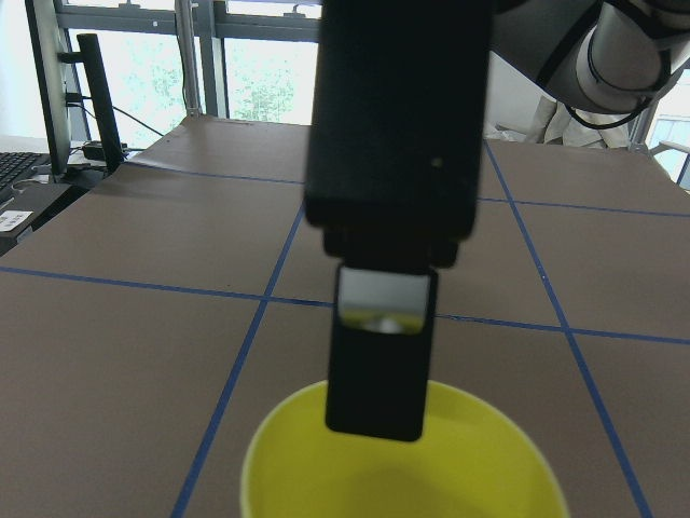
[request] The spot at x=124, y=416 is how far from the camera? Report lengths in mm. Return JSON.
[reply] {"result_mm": 495}
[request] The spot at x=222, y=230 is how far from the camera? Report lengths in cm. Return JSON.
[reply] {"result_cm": 82.8}
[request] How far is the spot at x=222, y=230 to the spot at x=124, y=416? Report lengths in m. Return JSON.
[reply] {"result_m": 0.391}
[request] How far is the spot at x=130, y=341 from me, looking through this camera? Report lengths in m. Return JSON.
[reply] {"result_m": 0.587}
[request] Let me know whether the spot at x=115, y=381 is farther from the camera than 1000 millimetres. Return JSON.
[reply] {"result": false}
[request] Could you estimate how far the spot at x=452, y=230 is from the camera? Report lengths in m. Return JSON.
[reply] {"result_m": 0.108}
